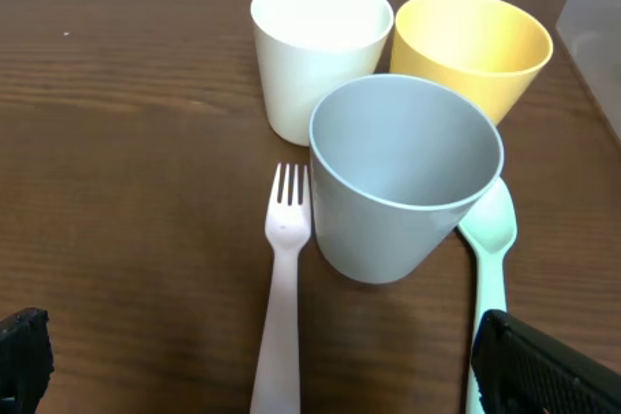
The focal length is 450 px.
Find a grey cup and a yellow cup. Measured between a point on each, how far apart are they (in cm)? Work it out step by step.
Grey cup: at (406, 142), depth: about 21.9 cm
Yellow cup: at (472, 44), depth: about 25.8 cm
Difference in the image plane: about 8.0 cm
Depth difference = 25.8 - 21.9 = 3.9 cm
Total distance = sqrt(difference in the image plane^2 + depth difference^2) = sqrt(8.0^2 + 3.9^2) = 8.9 cm
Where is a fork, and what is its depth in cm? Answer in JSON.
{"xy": [275, 366], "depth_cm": 20.1}
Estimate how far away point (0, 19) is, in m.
0.393
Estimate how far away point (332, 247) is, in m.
0.215
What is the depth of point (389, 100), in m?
0.205
